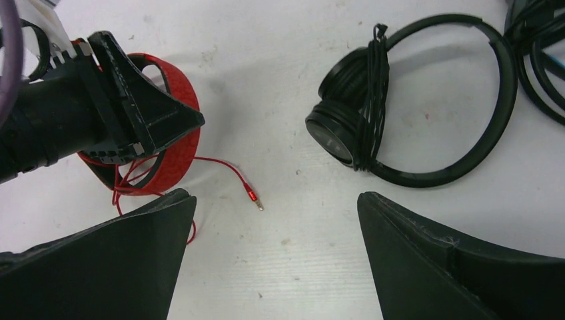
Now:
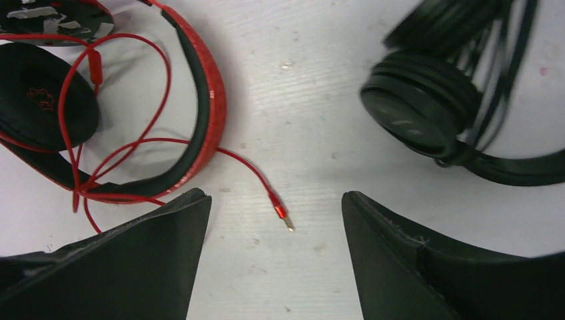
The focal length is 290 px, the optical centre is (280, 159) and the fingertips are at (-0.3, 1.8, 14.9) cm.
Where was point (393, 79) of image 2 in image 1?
[320, 114]
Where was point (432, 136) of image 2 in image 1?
[345, 151]
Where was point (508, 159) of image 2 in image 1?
[407, 172]
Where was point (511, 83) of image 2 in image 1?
[380, 115]
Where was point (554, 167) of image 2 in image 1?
[435, 176]
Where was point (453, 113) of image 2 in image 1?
[352, 135]
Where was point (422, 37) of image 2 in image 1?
[334, 89]
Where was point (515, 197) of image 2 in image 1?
[412, 197]
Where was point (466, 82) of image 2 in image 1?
[358, 116]
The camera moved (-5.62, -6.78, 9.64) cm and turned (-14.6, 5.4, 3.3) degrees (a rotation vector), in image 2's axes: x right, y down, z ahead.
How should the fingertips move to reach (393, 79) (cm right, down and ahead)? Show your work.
In image 1: (320, 114)
Lens distortion: small
Corrected for the turn = (320, 114) rotated by (14.6, -5.4, -3.3) degrees = (289, 32)
Shift in x = 289 - 393 = -104 px
Pixels from centre = 289 - 280 = 9 px
Depth = (focal length * move right - pixels from centre * move ahead) / shift = (290 * (-5.62) - 9 * 9.64) / (-104) = (-1629.8 - 86.76) / (-104) = -1716.56 / (-104) = 16.5 cm
Right of the camera = (x - centre x) * depth / focal length = (393 - 280) * 16.5 / 290 = 6.4 cm
Down from the camera = (y - centre y) * depth / focal length = (79 - 159) * 16.5 / 290 = -4.6 cm
From the fingertips = (right, down, depth) - fingertips = (6.4, -4.6, 16.5) - (-0.3, 1.8, 14.9) = (6.7, -6.4, 1.6) cm
Would closing now pinch that exact spot? no
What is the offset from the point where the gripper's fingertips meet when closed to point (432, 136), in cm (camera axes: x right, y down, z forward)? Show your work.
In image 1: (345, 151)
Lens distortion: small
Corrected for the turn = (345, 151) rotated by (14.6, -5.4, -3.3) degrees = (316, 73)
Shift in x = 316 - 432 = -116 px
Pixels from centre = 316 - 280 = 36 px
Depth = (focal length * move right - pixels from centre * move ahead) / shift = (290 * (-5.62) - 36 * 9.64) / (-116) = (-1629.8 - 347.04) / (-116) = -1976.84 / (-116) = 17.0 cm
Right of the camera = (x - centre x) * depth / focal length = (432 - 280) * 17.0 / 290 = 8.9 cm
Down from the camera = (y - centre y) * depth / focal length = (136 - 159) * 17.0 / 290 = -1.3 cm
From the fingertips = (right, down, depth) - fingertips = (8.9, -1.3, 17.0) - (-0.3, 1.8, 14.9) = (9.2, -3.1, 2.1) cm
Would closing now pinch that exact spot? no
